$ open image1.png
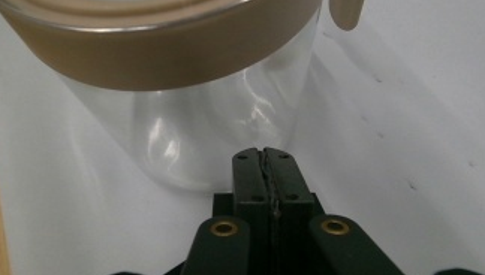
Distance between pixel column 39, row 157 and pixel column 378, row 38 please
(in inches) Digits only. 6.9
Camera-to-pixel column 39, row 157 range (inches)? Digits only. 5.8
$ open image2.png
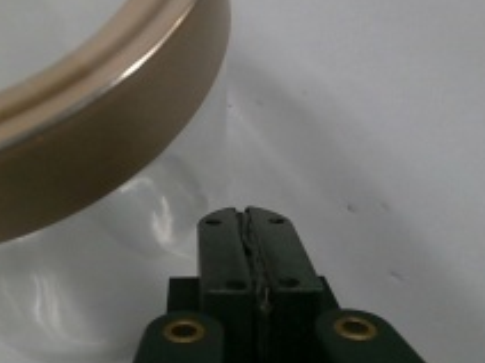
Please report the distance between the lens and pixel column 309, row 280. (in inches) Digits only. 3.1
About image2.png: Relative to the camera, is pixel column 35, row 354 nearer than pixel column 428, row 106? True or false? True.
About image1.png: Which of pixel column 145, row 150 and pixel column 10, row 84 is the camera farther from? pixel column 10, row 84
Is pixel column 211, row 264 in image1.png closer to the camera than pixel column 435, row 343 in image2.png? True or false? True.
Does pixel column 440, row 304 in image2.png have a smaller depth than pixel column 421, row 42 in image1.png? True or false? True.
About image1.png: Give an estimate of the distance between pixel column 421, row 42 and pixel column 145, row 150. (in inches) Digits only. 5.7
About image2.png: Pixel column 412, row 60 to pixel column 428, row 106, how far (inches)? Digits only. 0.8
